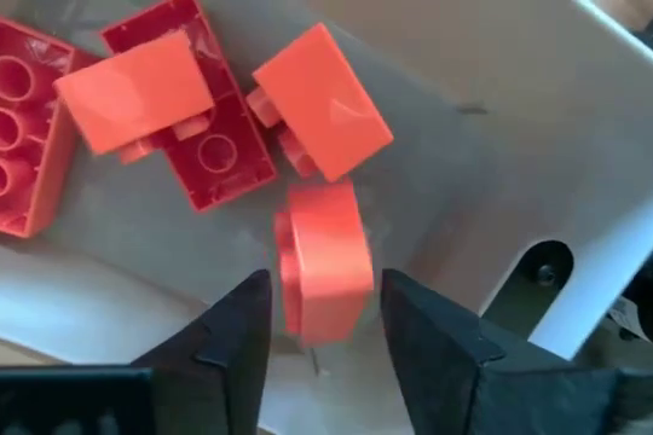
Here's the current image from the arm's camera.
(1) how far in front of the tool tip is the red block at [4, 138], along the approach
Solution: The red block at [4, 138]: 0.029 m.
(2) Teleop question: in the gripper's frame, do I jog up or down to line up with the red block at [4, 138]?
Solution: You'd move up.
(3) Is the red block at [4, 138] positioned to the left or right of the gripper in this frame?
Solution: Easy: left.
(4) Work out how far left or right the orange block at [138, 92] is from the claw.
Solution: Should be 0.047 m to the left.
